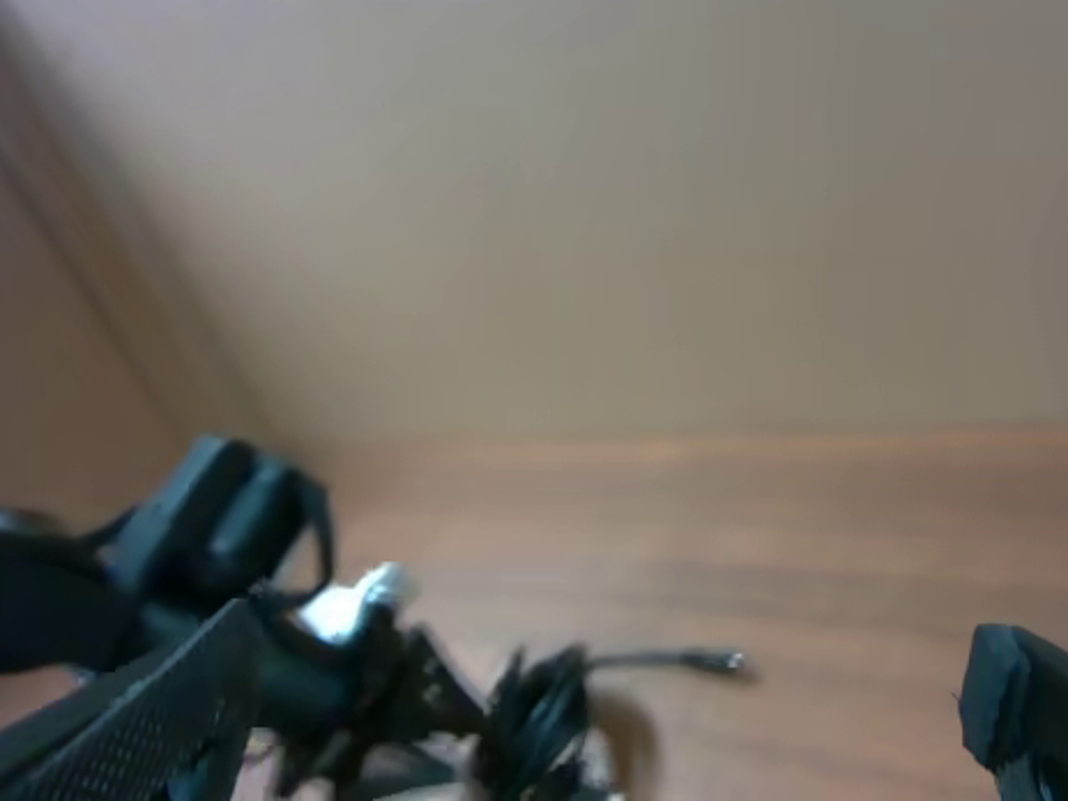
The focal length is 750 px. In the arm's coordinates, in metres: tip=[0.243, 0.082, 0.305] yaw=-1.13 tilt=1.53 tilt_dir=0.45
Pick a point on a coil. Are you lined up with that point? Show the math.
Coil: pixel (542, 714)
Going straight down, the gripper lands: below the picture
Error right in the picture ≈ -0.136 m
Error up in the picture ≈ 0.231 m
Picture right, in the arm's axes = (cos(yaw), sin(yaw)) = (cos(-1.13), sin(-1.13)) = (0.427, -0.904)
Picture up, in the arm's axes = (-sin(yaw), cos(yaw)) = (0.904, 0.427)
Move = error right · picture right + error up · picture up = -0.136 · (0.427, -0.904) + 0.231 · (0.904, 0.427) = (0.151, 0.222) m
Goal = tip + move = (0.243, 0.082) + (0.151, 0.222) = (0.394, 0.304) m
Distance to move = √(0.151² + 0.222²) = 0.268 m
Lined up (within 0.02 m)? 0.268 ≥ 0.02, so no
